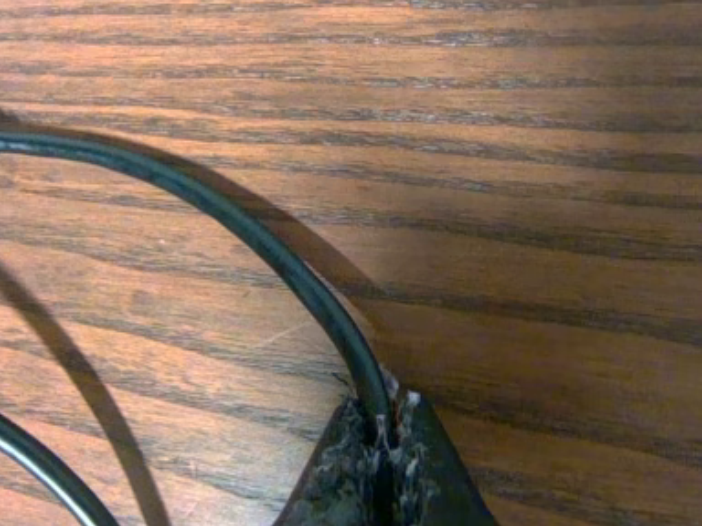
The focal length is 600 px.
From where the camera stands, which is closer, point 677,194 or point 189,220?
point 677,194

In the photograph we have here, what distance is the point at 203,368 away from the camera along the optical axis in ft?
0.366

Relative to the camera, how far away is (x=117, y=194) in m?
0.119

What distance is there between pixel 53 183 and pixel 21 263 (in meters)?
0.018

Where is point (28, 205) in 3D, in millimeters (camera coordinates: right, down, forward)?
(-67, -12, 125)

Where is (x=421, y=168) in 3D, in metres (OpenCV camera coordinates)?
(0.012, -0.016, 0.102)

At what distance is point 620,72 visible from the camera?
0.309 feet

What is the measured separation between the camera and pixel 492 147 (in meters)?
0.099

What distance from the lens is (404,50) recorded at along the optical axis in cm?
10.4

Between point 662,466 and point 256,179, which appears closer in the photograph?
point 662,466

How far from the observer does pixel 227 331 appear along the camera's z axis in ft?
0.363

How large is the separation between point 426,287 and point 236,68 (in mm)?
56

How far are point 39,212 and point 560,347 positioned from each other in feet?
0.345

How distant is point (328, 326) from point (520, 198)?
3.9 cm

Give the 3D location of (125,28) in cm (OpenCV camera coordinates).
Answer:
(-4.6, -4.8, 12.1)

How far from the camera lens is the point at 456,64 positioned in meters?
0.102

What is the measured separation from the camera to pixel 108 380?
11.7cm

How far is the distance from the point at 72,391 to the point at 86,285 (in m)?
0.021

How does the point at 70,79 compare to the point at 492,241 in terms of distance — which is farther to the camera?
the point at 70,79

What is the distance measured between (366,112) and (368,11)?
19 millimetres

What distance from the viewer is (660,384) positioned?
9.0cm
